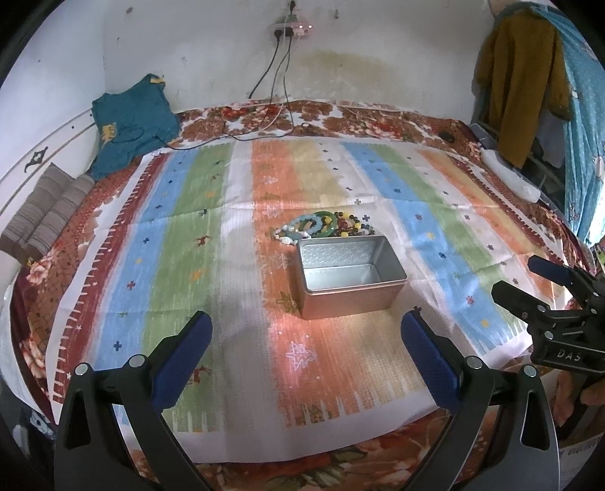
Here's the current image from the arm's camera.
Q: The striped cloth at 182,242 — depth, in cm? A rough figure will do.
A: It's roughly 39 cm from the lens.
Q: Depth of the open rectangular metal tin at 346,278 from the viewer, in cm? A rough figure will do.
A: Roughly 37 cm.
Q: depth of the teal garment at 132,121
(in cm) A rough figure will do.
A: I'd estimate 65 cm.
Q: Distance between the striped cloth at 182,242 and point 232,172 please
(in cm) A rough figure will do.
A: Around 27 cm, point to point.
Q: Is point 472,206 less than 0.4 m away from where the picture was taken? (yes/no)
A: no
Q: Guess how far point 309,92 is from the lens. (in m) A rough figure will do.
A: Roughly 0.95 m.
